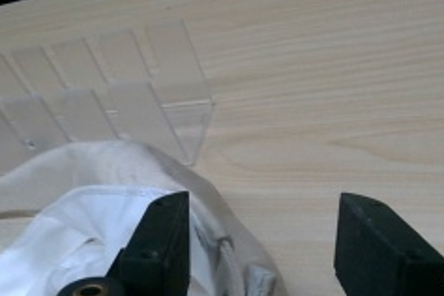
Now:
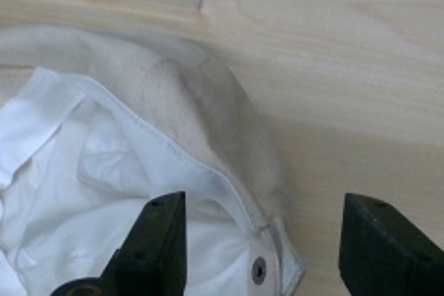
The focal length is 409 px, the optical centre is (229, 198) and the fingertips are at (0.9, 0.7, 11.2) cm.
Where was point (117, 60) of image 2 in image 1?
[94, 148]
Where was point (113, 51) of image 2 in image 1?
[89, 144]
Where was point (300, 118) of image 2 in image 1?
[294, 239]
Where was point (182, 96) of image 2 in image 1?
[148, 156]
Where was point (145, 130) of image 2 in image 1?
[121, 195]
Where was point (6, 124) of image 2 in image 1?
out of view
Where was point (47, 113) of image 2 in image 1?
[37, 263]
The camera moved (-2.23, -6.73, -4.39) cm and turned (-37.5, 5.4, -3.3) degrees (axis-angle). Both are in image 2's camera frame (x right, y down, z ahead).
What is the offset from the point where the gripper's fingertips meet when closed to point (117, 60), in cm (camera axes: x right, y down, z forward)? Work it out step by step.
Same point in image 1: (94, 148)
Lens distortion: small
Corrected for the turn = (94, 148) rotated by (37.5, -5.4, 3.3) degrees = (-4, -232)
Shift in y = -232 − 60 = -292 px
Pixels from centre = -232 − 198 = -430 px
Depth = (focal length × move down − pixels from centre × move ahead) / shift = (409 × (-6.73) − (-430) × (-4.39)) / (-292) = (-2752.57 − 1887.7) / (-292) = -4640.27 / (-292) = 15.9 cm
Right of the camera = (x − centre x) × depth / focal length = (117 − 229) × 15.9 / 409 = -4.4 cm
Down from the camera = (y − centre y) × depth / focal length = (60 − 198) × 15.9 / 409 = -5.4 cm
From the fingertips = (right, down, depth) − fingertips = (-4.4, -5.4, 15.9) − (0.9, 0.7, 11.2) = (-5.3, -6.1, 4.7) cm
Between the fingers? no
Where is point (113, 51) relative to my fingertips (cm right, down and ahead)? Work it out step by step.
Same point in image 1: (89, 144)
Lens distortion: small
Corrected for the turn = (89, 144) rotated by (37.5, -5.4, 3.3) degrees = (-13, -241)
Shift in y = -241 − 51 = -292 px
Pixels from centre = -241 − 198 = -439 px
Depth = (focal length × move down − pixels from centre × move ahead) / shift = (409 × (-6.73) − (-439) × (-4.39)) / (-292) = (-2752.57 − 1927.21) / (-292) = -4679.78 / (-292) = 16.0 cm
Right of the camera = (x − centre x) × depth / focal length = (113 − 229) × 16.0 / 409 = -4.5 cm
Down from the camera = (y − centre y) × depth / focal length = (51 − 198) × 16.0 / 409 = -5.8 cm
From the fingertips = (right, down, depth) − fingertips = (-4.5, -5.8, 16.0) − (0.9, 0.7, 11.2) = (-5.4, -6.5, 4.8) cm
Between the fingers? no
